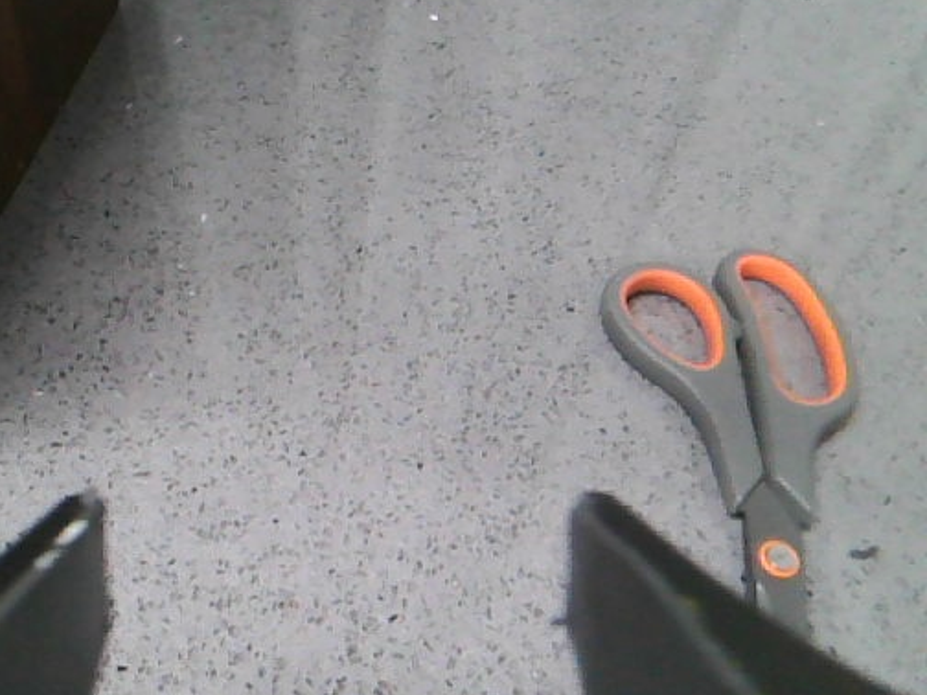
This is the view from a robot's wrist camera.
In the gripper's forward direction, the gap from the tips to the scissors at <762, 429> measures 0.14m.
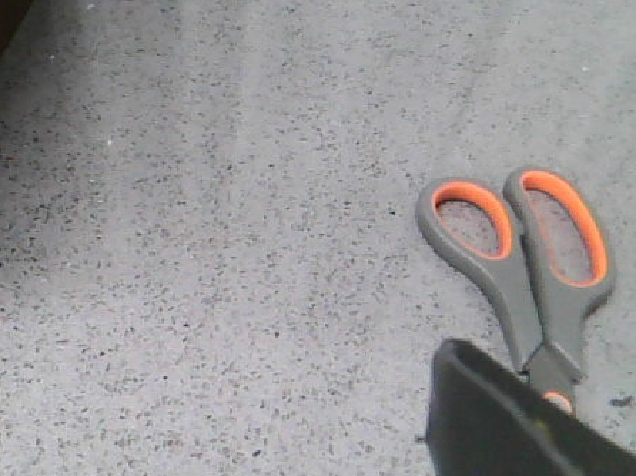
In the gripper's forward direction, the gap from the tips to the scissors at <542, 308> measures 0.14m.
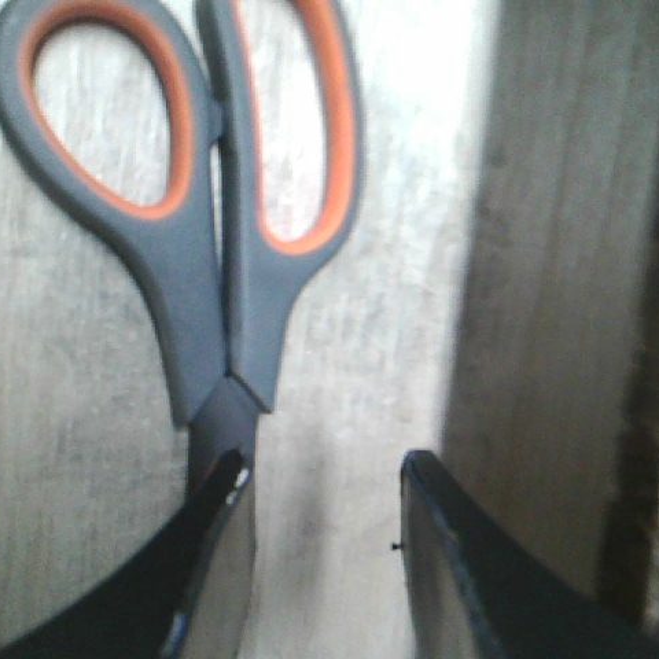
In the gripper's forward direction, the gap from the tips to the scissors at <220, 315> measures 0.05m.
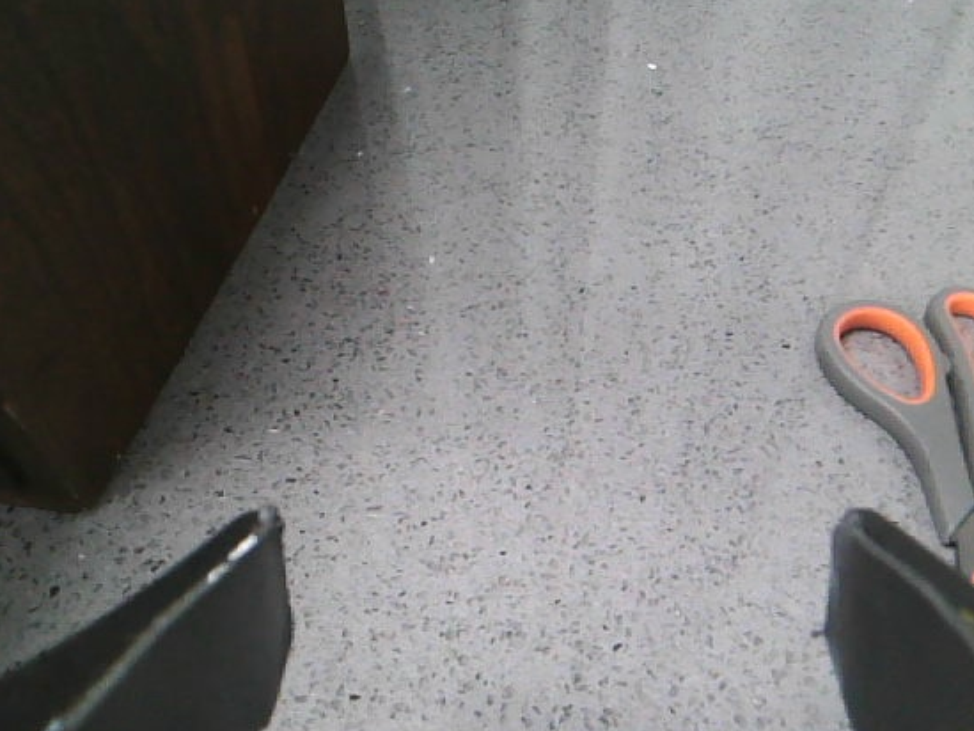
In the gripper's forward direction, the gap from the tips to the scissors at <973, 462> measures 0.14m.
